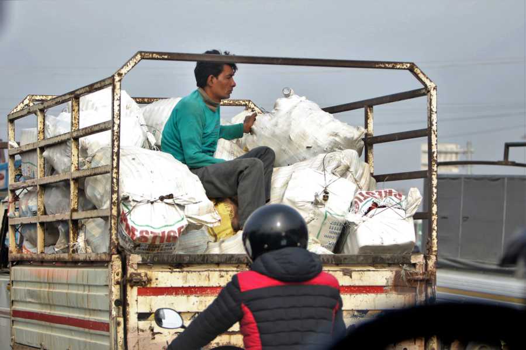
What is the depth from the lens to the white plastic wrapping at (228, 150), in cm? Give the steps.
Edge pixels: (215, 152), (246, 152)
Physical size parallel to the image plane ~ 23.2 cm
Apparent size = 246 - 215 = 31 px
Focal length ~ 1370 px
Distance = focal length * physical size / apparent size = 1370 * 23.2 / 31 = 1025.3 cm
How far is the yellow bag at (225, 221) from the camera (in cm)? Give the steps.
Edge pixels: (222, 201), (222, 240)
Physical size parallel to the image plane ~ 25.0 cm
Apparent size = 240 - 201 = 39 px
Distance = focal length * physical size / apparent size = 1370 * 25.0 / 39 = 878.2 cm
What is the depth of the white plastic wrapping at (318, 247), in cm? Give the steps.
Edge pixels: (309, 237), (329, 254)
Physical size parallel to the image plane ~ 15.8 cm
Apparent size = sqrt((329 - 309)**2 + (254 - 237)**2) = 26 px
Distance = focal length * physical size / apparent size = 1370 * 15.8 / 26 = 832.5 cm
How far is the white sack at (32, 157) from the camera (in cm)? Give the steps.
Edge pixels: (25, 128), (35, 177)
Physical size parallel to the image plane ~ 35.0 cm
Apparent size = sqrt((35 - 25)**2 + (177 - 128)**2) = 50 px
Distance = focal length * physical size / apparent size = 1370 * 35.0 / 50 = 959.0 cm
